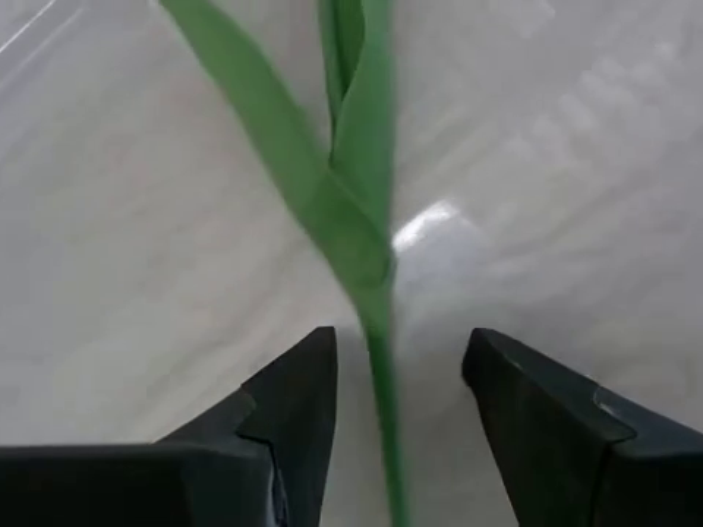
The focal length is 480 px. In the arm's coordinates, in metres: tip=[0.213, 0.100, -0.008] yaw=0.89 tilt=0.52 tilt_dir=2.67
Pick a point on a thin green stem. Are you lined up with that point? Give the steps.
Thin green stem: at (384, 417)
Going straight down, the gripper lands at: (406, 350)
Error right in the picture ≈ -0.006 m
Error up in the picture ≈ -0.016 m
Picture right, in the arm's axes = (cos(yaw), sin(yaw)) = (cos(0.89), sin(0.89)) = (0.629, 0.777)
Picture up, in the arm's axes = (-sin(yaw), cos(yaw)) = (-0.777, 0.629)
Move = error right * picture right + error up * picture up = -0.006 * (0.629, 0.777) + (-0.016) * (-0.777, 0.629) = (0.009, -0.015) m
Goal = tip + move = (0.213, 0.100) + (0.009, -0.015) = (0.222, 0.085) m
Length of the move = sqrt(0.009^2 + (-0.015)^2) = 0.017 m
Lined up (within 0.02 m)? 0.017 < 0.02, so yes
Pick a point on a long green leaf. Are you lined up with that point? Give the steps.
Long green leaf: at (284, 132)
Going straight down, the gripper lands at: (406, 350)
Error right in the picture ≈ -0.031 m
Error up in the picture ≈ 0.057 m
Picture right, in the arm's axes = (cos(yaw), sin(yaw)) = (cos(0.89), sin(0.89)) = (0.629, 0.777)
Picture up, in the arm's axes = (-sin(yaw), cos(yaw)) = (-0.777, 0.629)
Move = error right * picture right + error up * picture up = -0.031 * (0.629, 0.777) + 0.057 * (-0.777, 0.629) = (-0.064, 0.012) m
Goal = tip + move = (0.213, 0.100) + (-0.064, 0.012) = (0.149, 0.112) m
Length of the move = sqrt((-0.064)^2 + 0.012^2) = 0.065 m
Lined up (within 0.02 m)? 0.065 >= 0.02, so no
